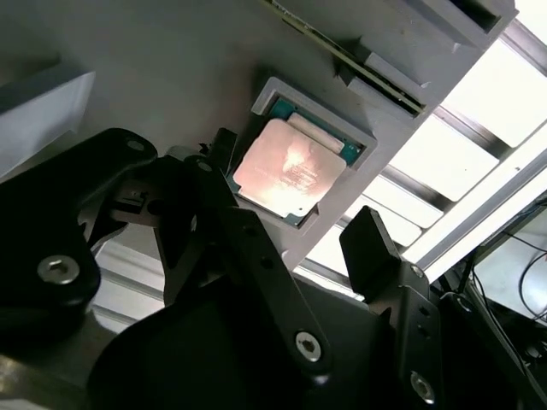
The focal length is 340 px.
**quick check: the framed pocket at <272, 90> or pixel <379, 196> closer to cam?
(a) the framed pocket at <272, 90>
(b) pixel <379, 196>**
(a)

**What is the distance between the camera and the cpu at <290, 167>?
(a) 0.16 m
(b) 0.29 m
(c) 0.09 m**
(a)

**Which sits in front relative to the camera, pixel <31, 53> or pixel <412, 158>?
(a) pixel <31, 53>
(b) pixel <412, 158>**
(a)

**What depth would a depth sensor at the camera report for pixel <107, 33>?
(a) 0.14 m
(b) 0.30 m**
(a)

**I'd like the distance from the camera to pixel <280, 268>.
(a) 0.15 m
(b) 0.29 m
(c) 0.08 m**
(c)

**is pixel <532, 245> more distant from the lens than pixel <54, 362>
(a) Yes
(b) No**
(a)

